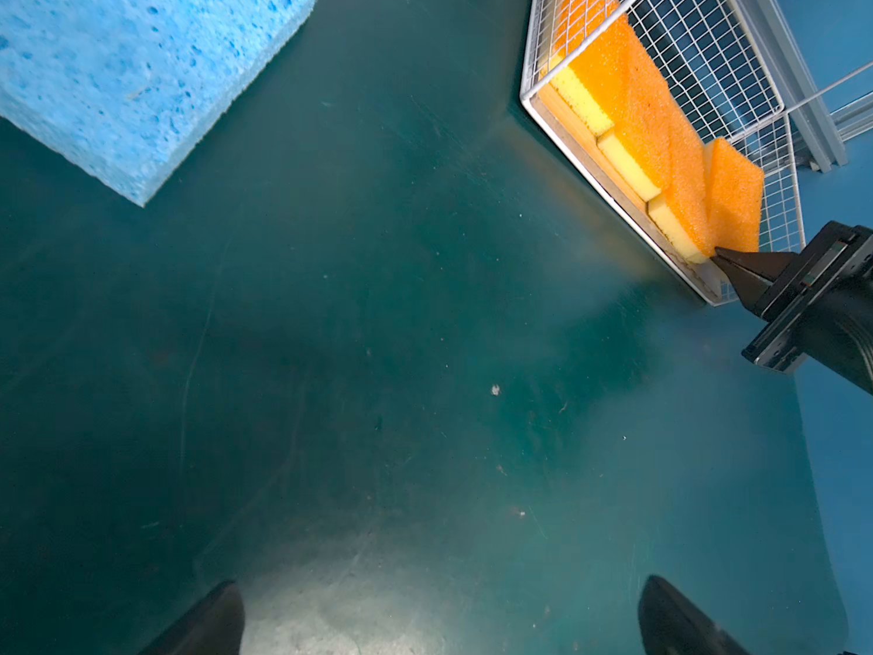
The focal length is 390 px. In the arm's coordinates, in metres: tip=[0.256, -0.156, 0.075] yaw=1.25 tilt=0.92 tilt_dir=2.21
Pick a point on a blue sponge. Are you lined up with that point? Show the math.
Blue sponge: at (115, 67)
Where the gripper would land if it went straight down: (337, 532)
Offset right in the image ≈ -0.084 m
Offset up in the image ≈ 0.133 m
Image right, in the arm's axes = (cos(yaw), sin(yaw)) = (cos(1.25), sin(1.25)) = (0.315, 0.949)
Image up, in the arm's axes = (-sin(yaw), cos(yaw)) = (-0.949, 0.315)
Move = offset right * image right + offset up * image up = -0.084 * (0.315, 0.949) + 0.133 * (-0.949, 0.315) = (-0.153, -0.038) m
Goal = tip + move = (0.256, -0.156) + (-0.153, -0.038) = (0.103, -0.194) m
Length of the move = sqrt((-0.153)^2 + (-0.038)^2) = 0.158 m
Lined up (within 0.02 m)? 0.158 >= 0.02, so no
